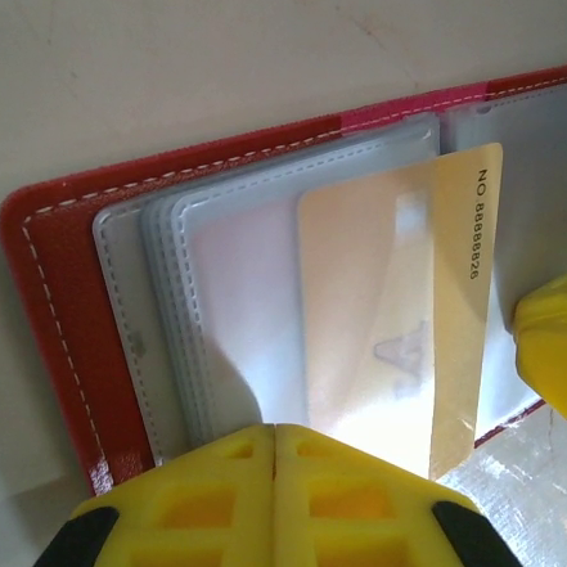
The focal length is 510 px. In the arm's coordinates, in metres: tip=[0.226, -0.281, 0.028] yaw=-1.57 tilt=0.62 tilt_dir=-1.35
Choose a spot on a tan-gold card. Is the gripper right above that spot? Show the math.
Tan-gold card: at (396, 243)
Where the gripper would land: (242, 420)
Gap right in the image ≈ 0.029 m
Gap up in the image ≈ 0.035 m
Image right, in the arm's axes = (cos(yaw), sin(yaw)) = (cos(-1.57), sin(-1.57)) = (0.001, -1.000)
Image up, in the arm's axes = (-sin(yaw), cos(yaw)) = (1.000, 0.001)
Move = gap right × image right + gap up × image up = 0.029 × (0.001, -1.000) + 0.035 × (1.000, 0.001) = (0.035, -0.029) m
New position = tip + move = (0.226, -0.281) + (0.035, -0.029) = (0.261, -0.310) m
Distance to move = √(0.035² + (-0.029)²) = 0.045 m
Lined up (within 0.02 m)? 0.045 ≥ 0.02, so no
